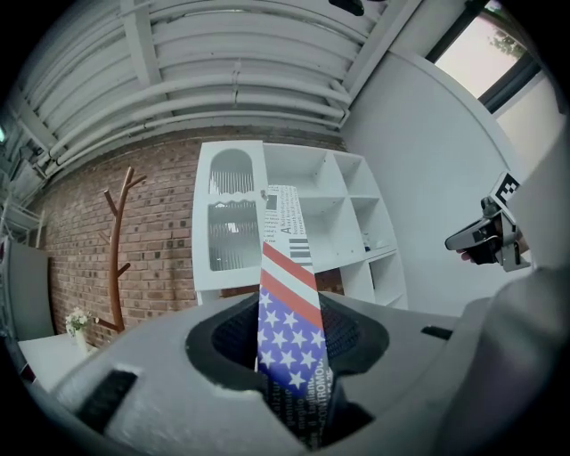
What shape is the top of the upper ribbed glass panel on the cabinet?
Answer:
The top of the panel is arched.
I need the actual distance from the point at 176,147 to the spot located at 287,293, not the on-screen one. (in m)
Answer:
1.346 m
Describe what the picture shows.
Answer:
A wide-angle view of a room shows a gripper holding a long, flat item with a stars-and-stripes design in front of a shelving cabinet and a brick wall, with another gripper-like device at the right.
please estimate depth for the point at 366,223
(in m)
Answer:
0.833 m
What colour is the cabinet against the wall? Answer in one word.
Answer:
White
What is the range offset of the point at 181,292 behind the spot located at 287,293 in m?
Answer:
0.496 m
